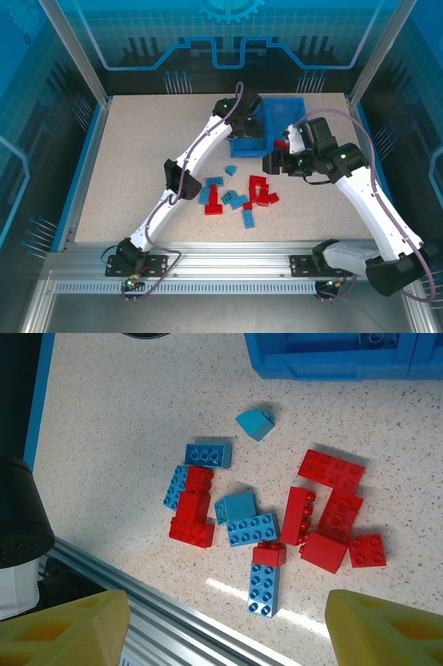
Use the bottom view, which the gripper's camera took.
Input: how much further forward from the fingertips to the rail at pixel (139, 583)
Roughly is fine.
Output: 28 cm
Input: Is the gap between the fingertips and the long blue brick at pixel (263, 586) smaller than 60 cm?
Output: yep
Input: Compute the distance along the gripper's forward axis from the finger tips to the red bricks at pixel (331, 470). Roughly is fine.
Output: 21 cm
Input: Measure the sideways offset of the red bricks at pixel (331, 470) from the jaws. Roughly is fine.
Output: right 12 cm
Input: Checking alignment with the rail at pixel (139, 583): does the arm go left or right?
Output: left
